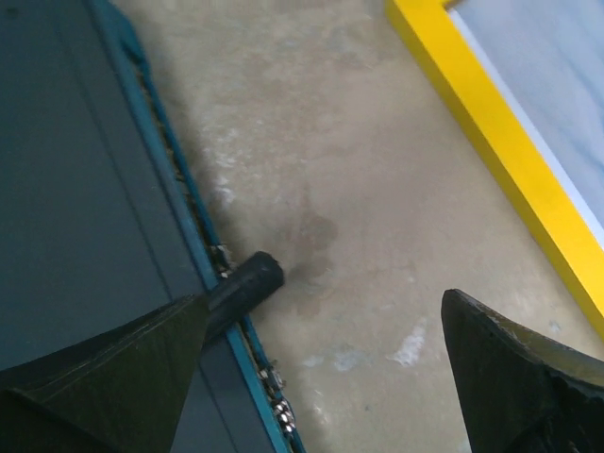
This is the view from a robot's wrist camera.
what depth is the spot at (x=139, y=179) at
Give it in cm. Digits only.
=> 18.6
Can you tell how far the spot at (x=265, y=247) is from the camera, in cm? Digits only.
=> 22.6
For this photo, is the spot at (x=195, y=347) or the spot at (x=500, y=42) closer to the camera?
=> spot at (x=195, y=347)
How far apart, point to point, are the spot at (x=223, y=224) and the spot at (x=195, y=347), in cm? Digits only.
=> 9.7
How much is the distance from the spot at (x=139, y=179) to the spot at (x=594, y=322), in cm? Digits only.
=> 25.2
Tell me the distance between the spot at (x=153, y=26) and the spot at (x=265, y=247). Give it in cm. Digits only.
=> 13.3
